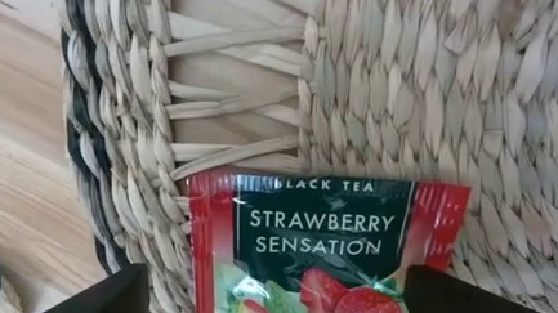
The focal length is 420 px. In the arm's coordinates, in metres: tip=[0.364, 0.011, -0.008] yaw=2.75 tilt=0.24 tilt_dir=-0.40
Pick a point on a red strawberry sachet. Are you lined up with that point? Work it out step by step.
Red strawberry sachet: pixel (322, 299)
Going straight down, the gripper lands at: (280, 277)
Error right in the picture ≈ 0.012 m
Error up in the picture ≈ -0.002 m
Picture right, in the arm's axes = (cos(yaw), sin(yaw)) = (cos(2.75), sin(2.75)) = (-0.924, 0.382)
Picture up, in the arm's axes = (-sin(yaw), cos(yaw)) = (-0.382, -0.924)
Move = error right · picture right + error up · picture up = 0.012 · (-0.924, 0.382) + (-0.002) · (-0.382, -0.924) = (-0.010, 0.006) m
Goal = tip + move = (0.364, 0.011) + (-0.010, 0.006) = (0.354, 0.017) m
Length of the move = √((-0.010)² + 0.006²) = 0.012 m
Lined up (within 0.02 m)? 0.012 < 0.02, so yes
